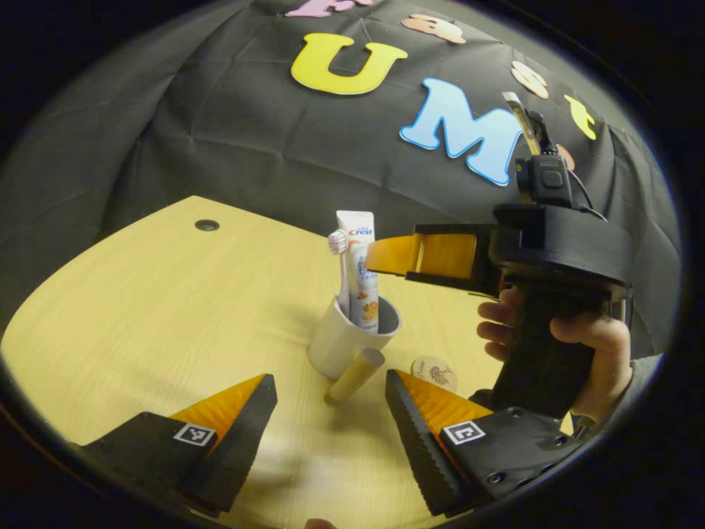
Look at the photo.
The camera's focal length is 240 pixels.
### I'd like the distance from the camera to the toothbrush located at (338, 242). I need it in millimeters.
205 mm from the camera.

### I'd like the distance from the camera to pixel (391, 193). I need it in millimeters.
609 mm from the camera.

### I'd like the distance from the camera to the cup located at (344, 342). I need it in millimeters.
230 mm from the camera.

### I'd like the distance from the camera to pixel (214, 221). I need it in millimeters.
481 mm from the camera.

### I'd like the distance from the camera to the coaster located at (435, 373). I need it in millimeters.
318 mm from the camera.

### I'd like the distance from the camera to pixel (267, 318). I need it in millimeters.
305 mm from the camera.

